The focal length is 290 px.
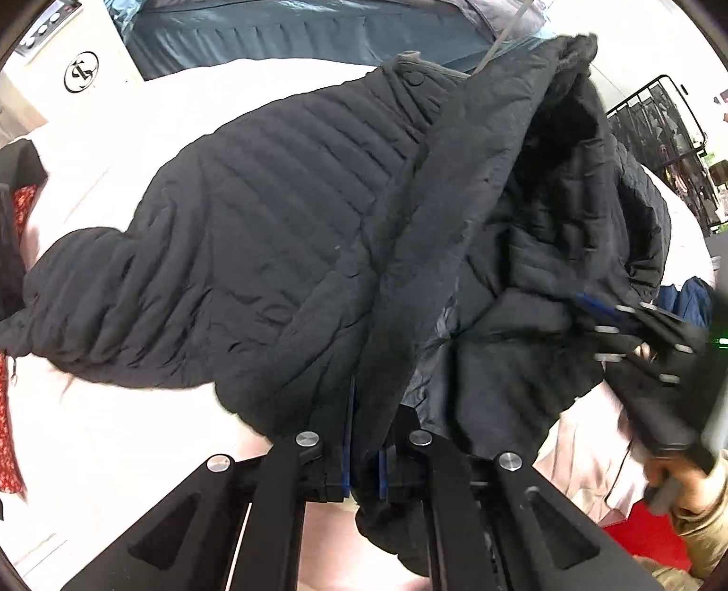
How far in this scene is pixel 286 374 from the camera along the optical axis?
182 millimetres

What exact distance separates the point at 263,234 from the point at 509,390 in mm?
225

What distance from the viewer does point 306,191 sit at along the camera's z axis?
0.217 metres

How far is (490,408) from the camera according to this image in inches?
7.62

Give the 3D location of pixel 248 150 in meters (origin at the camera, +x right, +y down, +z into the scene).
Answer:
(-0.096, -0.123, 0.208)

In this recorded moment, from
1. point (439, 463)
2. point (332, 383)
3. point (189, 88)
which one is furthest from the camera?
point (189, 88)

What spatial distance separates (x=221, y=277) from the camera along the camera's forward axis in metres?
0.191

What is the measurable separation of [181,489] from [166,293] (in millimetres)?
148

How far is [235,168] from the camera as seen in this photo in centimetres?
20.4

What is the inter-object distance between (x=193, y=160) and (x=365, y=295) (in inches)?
7.30

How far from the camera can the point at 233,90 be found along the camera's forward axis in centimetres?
27.1

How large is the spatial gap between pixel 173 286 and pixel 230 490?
15.4 centimetres

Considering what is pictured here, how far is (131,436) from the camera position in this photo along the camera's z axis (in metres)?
0.191

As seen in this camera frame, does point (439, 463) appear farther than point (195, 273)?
No

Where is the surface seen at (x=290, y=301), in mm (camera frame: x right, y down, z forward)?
(-53, 4, 204)

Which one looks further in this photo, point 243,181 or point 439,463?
point 243,181

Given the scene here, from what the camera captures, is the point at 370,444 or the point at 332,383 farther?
the point at 332,383

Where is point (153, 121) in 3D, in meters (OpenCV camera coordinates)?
(-0.263, -0.223, 0.242)

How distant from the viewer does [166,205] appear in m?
0.175

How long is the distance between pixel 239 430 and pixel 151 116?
386 millimetres

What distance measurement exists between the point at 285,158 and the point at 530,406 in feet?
0.960

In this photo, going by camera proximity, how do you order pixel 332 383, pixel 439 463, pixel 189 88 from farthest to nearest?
pixel 189 88, pixel 332 383, pixel 439 463

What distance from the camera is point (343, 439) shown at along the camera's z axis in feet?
0.249
